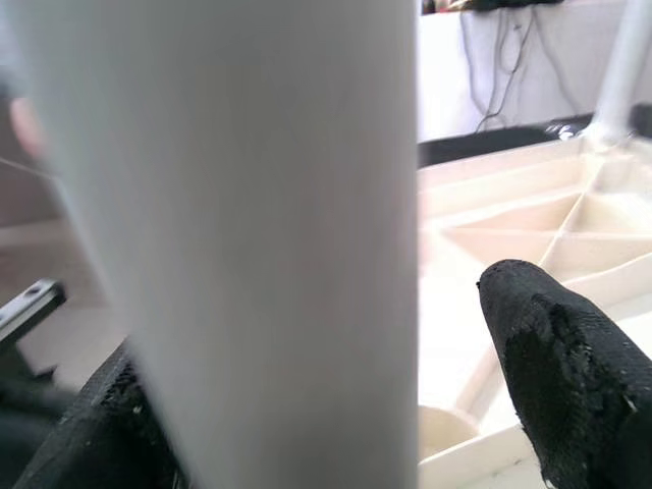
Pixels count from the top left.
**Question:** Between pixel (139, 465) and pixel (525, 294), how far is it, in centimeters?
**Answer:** approx 7.2 cm

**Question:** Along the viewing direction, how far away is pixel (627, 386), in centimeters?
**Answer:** Depth: 5.8 cm.

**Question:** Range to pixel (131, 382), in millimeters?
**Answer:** Maybe 61 mm.

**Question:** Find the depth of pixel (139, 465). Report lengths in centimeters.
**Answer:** Approximately 6.3 cm.

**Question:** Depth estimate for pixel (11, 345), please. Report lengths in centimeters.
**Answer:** I'd say 16.8 cm.

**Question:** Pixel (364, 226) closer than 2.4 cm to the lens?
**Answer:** No

